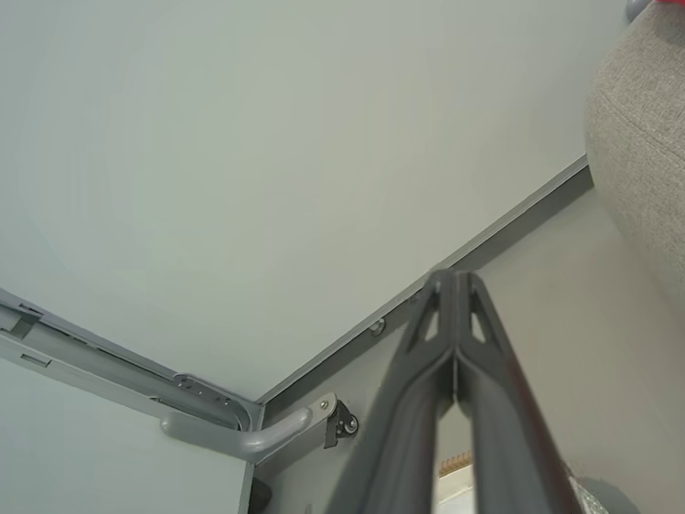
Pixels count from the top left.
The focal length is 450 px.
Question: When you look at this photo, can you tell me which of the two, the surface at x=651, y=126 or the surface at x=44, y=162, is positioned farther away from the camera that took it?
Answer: The surface at x=44, y=162

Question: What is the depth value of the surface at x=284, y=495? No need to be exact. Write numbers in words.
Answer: Eight hundred sixty-four millimetres

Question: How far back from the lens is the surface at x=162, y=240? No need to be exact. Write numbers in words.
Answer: Seven hundred thirty-four millimetres

